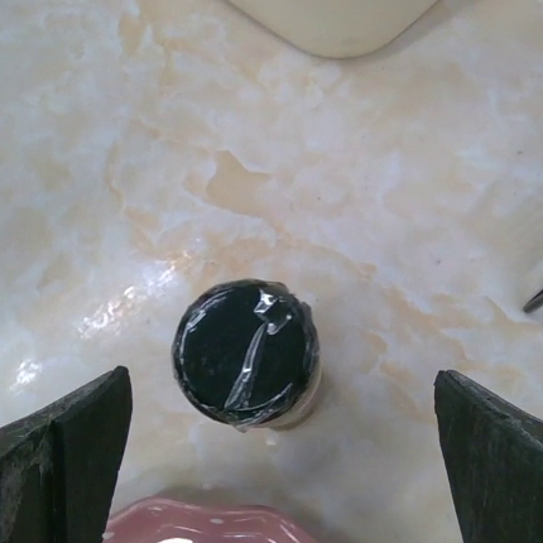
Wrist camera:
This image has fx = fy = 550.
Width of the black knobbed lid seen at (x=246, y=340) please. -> Best guess: 3.9 centimetres.
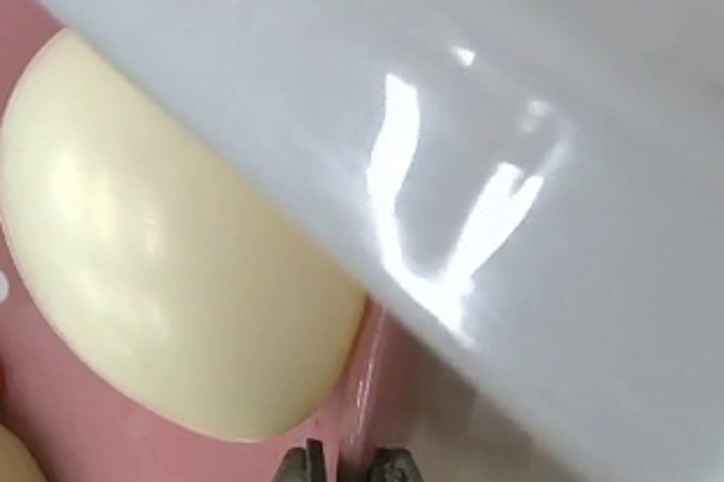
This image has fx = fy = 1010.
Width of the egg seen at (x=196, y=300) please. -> Best guess: 3.2 centimetres.
